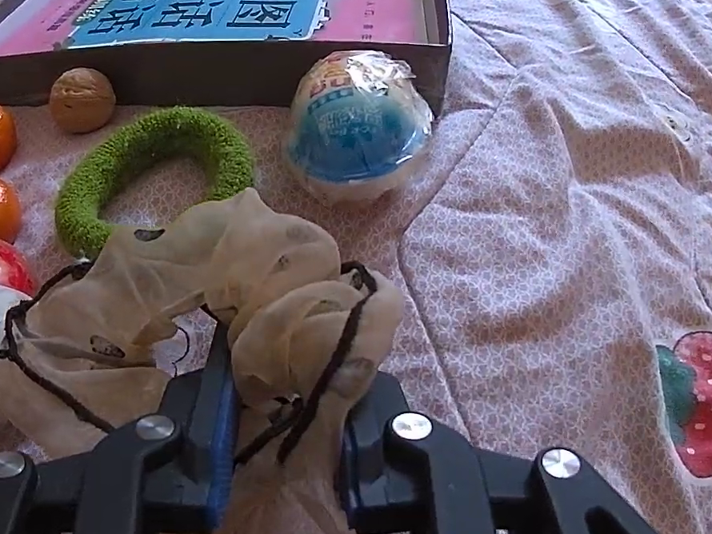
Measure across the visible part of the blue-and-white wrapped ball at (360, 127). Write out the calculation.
True span ≈ 4.9 cm
Edge pixels: (289, 116), (430, 138)
Span in the image = √((430 - 289)² + (138 - 116)²) = 143 px
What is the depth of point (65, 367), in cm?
9.9
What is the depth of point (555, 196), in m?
0.173
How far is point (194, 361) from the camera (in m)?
0.145
